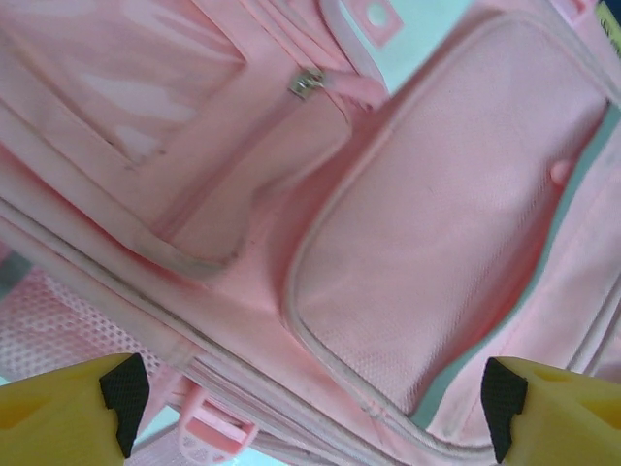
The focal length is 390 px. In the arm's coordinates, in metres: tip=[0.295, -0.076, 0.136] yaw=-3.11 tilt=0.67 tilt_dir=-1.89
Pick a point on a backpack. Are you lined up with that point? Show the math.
Backpack: pixel (437, 215)
Going straight down, the gripper lands at: (273, 345)
Offset right in the picture ≈ 0.078 m
Offset up in the picture ≈ 0.058 m
Picture right, in the arm's axes = (cos(yaw), sin(yaw)) = (cos(-3.11), sin(-3.11)) = (-1.000, -0.032)
Picture up, in the arm's axes = (-sin(yaw), cos(yaw)) = (0.032, -1.000)
Move = offset right * picture right + offset up * picture up = 0.078 * (-1.000, -0.032) + 0.058 * (0.032, -1.000) = (-0.076, -0.060) m
Target = tip + move = (0.295, -0.076) + (-0.076, -0.060) = (0.219, -0.136) m
Length of the move = sqrt((-0.076)^2 + (-0.060)^2) = 0.097 m
Lined up (within 0.02 m)? 0.097 >= 0.02, so no
